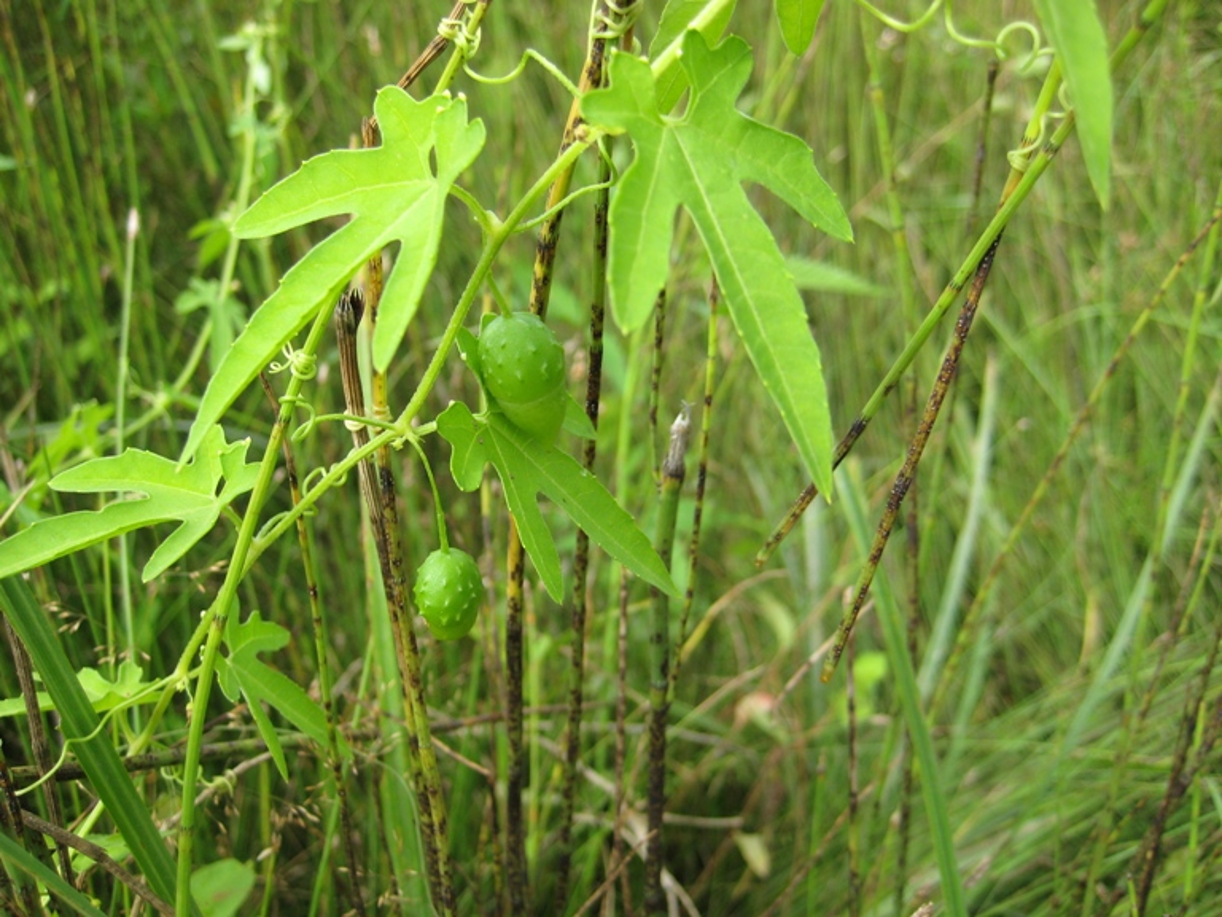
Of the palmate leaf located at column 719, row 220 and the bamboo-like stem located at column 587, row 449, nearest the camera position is the palmate leaf.
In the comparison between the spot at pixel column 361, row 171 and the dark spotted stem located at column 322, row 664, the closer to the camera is the spot at pixel column 361, row 171.
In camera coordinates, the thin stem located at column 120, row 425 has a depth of 0.340 m.
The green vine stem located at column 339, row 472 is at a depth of 0.228 m.
